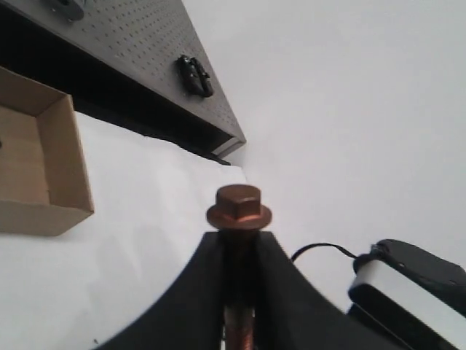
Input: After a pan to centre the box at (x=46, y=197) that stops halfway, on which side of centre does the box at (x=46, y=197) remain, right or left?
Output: Left.
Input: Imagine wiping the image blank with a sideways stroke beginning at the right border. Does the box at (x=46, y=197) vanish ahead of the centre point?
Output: No.
